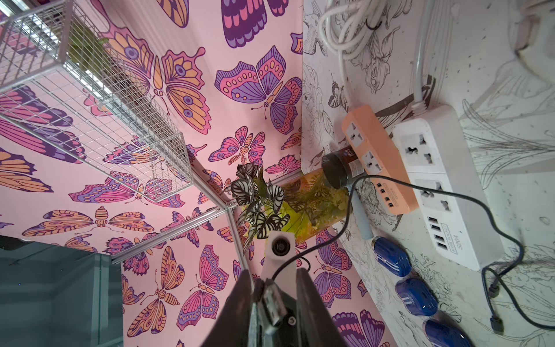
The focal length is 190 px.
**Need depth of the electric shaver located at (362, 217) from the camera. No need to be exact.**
17 inches

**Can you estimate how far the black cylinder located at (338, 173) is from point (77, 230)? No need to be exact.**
35 inches

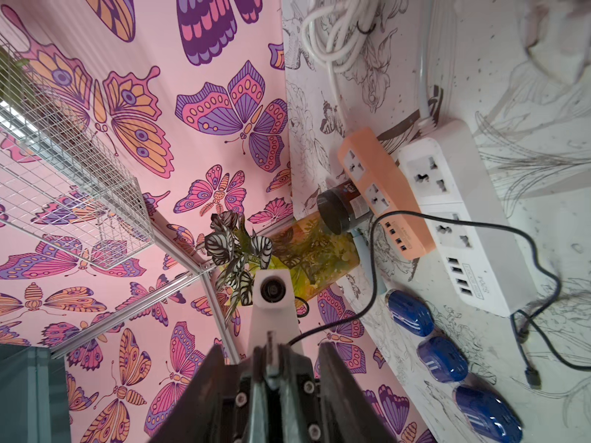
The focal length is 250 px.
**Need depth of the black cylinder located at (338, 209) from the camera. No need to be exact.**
15 inches

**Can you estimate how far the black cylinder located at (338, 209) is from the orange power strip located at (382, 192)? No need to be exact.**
3 inches

